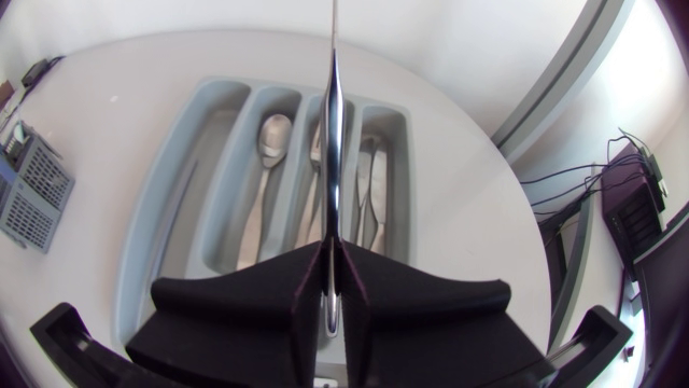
Prompt: Find the distance between the spoon @ <270, 141> and the camera. Roughly is fine.
Response: 29 cm

Prompt: Could you work out the distance between the point at <361, 219> and the spoon @ <270, 141>? Roughly is fine.
Response: 14 cm

Prompt: camera to the point at <383, 142> distance pls
Roughly is fine.
Response: 33 cm

Prompt: closer to camera: the point at <396, 32> or the point at <478, 215>?
Response: the point at <478, 215>

